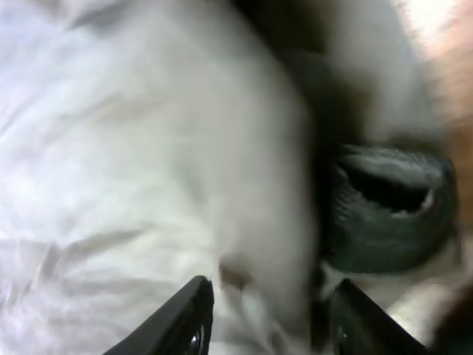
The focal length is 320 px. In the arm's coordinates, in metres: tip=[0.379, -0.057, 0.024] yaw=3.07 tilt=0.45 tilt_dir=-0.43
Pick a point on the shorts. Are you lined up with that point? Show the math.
Shorts: at (104, 148)
Spot straight below the gripper: (303, 247)
Gap right in the picture ≈ -0.104 m
Gap up in the picture ≈ 0.029 m
Picture right, in the arm's axes = (cos(yaw), sin(yaw)) = (cos(3.07), sin(3.07)) = (-0.997, 0.072)
Picture up, in the arm's axes = (-sin(yaw), cos(yaw)) = (-0.072, -0.997)
Move = gap right × picture right + gap up × picture up = -0.104 × (-0.997, 0.072) + 0.029 × (-0.072, -0.997) = (0.102, -0.036) m
Goal = tip + move = (0.379, -0.057) + (0.102, -0.036) = (0.481, -0.093) m
Length of the move = √(0.102² + (-0.036)²) = 0.108 m
Lined up (within 0.02 m)? 0.108 ≥ 0.02, so no
